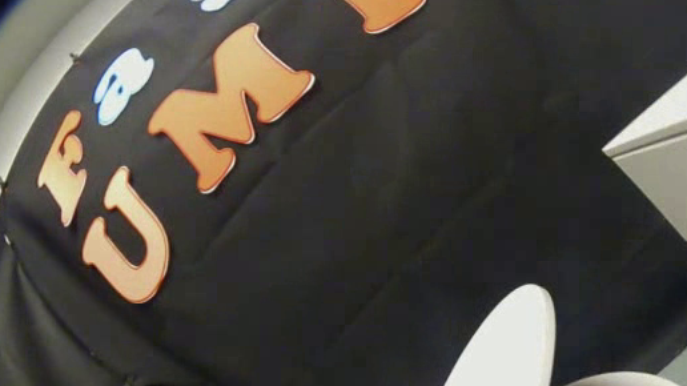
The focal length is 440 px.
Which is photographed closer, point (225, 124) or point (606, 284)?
point (606, 284)

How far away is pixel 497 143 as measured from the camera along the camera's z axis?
0.895 m

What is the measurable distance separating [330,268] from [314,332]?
0.627 feet

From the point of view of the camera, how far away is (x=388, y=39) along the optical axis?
95.0 centimetres

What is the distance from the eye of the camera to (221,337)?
1.102 metres

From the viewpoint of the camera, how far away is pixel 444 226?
36.48 inches

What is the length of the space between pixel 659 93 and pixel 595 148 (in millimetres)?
232

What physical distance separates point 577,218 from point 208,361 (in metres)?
1.070

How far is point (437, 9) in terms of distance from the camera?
3.038ft

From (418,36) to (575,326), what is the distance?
0.870 m

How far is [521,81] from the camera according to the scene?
0.882 m

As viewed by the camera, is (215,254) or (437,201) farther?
(215,254)

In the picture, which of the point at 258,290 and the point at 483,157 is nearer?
the point at 483,157

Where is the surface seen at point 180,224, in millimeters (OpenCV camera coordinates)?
(-437, 61, 1091)

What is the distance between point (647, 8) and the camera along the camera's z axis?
0.802m

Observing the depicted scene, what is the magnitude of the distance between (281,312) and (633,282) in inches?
33.96

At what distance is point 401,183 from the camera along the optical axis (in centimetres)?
94.5

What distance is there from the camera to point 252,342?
1.076m

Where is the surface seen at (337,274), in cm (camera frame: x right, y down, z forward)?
(-1.7, 20.8, 99.2)

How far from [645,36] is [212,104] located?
1.036 meters

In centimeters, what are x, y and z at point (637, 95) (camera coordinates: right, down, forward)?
(62.3, -29.5, 81.7)
